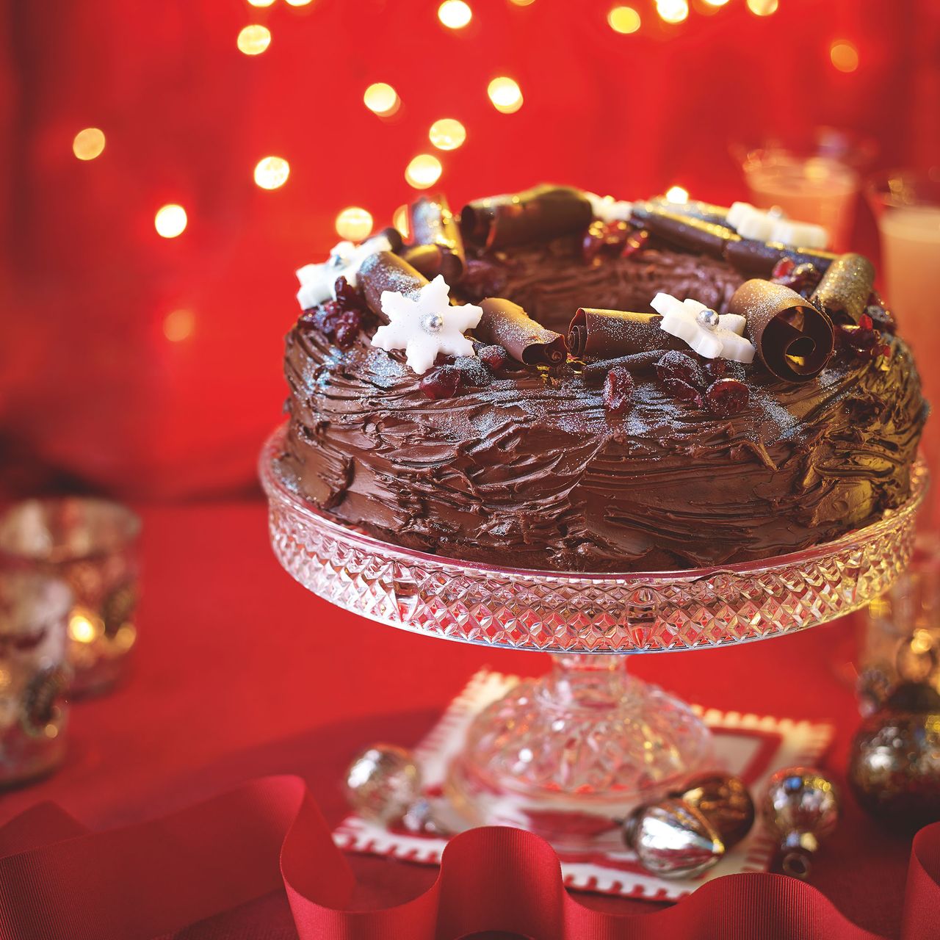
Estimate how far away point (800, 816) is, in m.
1.173
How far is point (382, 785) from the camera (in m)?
1.196
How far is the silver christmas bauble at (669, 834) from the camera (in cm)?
115.6
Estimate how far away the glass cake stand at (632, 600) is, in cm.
111.0
